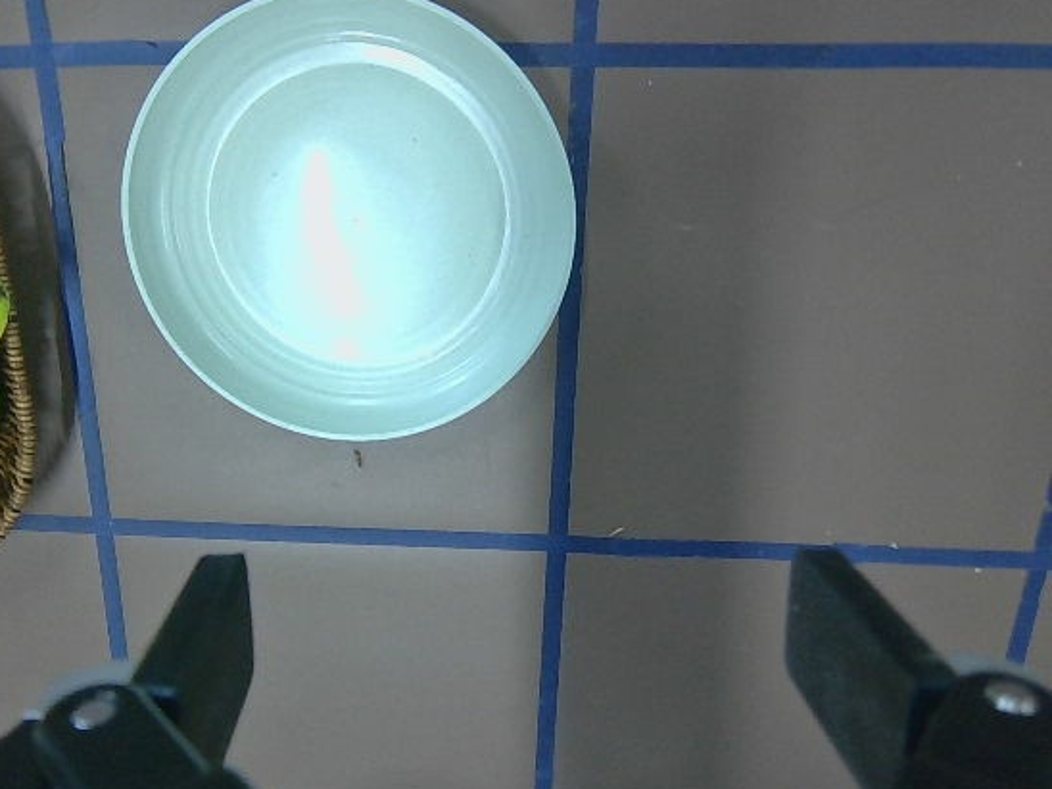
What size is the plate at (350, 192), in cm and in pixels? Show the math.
Real span: about 19.6 cm
Edge pixels: (184, 47), (513, 376)
Apparent span = sqrt((513 - 184)^2 + (376 - 47)^2) = 465 px
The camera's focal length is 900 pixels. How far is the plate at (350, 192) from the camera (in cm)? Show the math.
Depth = focal length * real span / apparent span = 900 * 19.6 / 465 = 37.9 cm
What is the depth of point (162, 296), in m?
0.41
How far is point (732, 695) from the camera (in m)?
0.48
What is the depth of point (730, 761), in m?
0.49
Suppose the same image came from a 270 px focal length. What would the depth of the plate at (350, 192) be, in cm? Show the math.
Depth = focal length * real span / apparent span = 270 * 19.6 / 465 = 11.4 cm
